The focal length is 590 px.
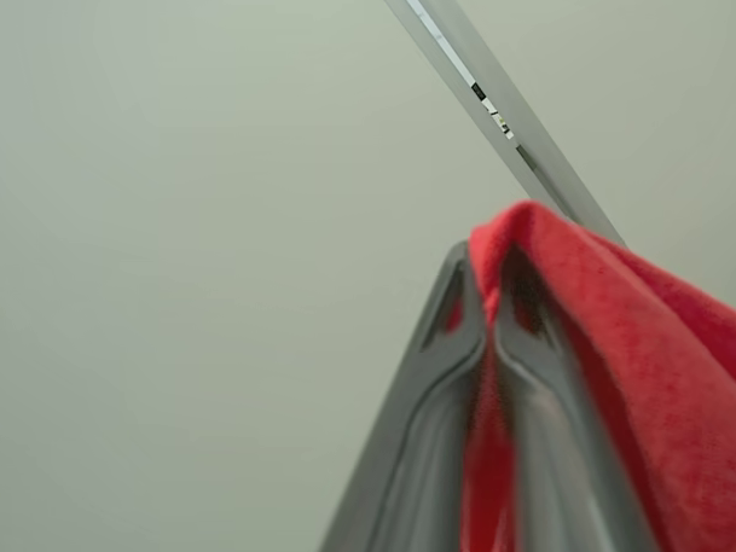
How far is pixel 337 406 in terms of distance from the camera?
25.41 inches

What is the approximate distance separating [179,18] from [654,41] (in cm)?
68.1

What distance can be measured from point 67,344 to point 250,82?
0.312 m

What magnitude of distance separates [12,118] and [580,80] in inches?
26.44

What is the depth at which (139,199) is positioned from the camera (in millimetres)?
598

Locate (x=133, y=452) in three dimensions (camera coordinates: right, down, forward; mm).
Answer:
(-209, 160, 576)

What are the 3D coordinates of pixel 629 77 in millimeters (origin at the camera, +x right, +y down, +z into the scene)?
(393, -303, 827)

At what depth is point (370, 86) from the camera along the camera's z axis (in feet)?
2.265

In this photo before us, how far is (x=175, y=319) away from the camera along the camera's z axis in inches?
23.55

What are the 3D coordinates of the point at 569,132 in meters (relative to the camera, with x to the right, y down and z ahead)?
(0.283, -0.204, 0.784)

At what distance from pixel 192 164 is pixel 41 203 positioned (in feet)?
0.439

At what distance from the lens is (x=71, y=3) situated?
23.53 inches

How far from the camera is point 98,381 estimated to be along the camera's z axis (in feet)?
1.874

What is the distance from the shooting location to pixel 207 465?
59.5 centimetres

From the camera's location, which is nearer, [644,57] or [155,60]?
[155,60]

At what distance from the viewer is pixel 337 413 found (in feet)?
2.116

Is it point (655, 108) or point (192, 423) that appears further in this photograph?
point (655, 108)

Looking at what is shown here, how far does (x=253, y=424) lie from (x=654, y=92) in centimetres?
73.8

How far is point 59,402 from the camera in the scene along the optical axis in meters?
0.559

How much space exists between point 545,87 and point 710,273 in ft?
1.283
